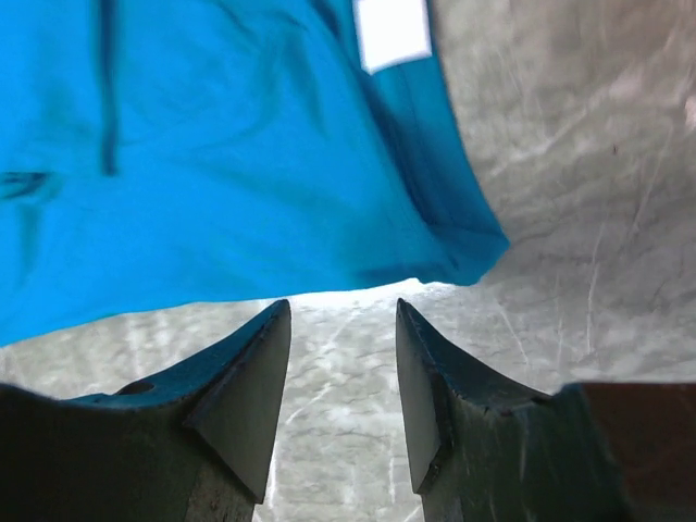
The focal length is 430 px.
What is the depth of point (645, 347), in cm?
15.2
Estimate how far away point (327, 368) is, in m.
0.216
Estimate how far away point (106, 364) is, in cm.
30.0
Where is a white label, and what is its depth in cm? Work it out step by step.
Position in the image: (392, 30)
Opposite edges: (358, 37), (429, 29)
Size in the image = √((429 − 358)² + (37 − 29)²) = 71 px
Actual size ≈ 2.6 cm
Depth = focal length × actual size ÷ size in the image = 430 × 2.6 ÷ 71 = 15.7 cm
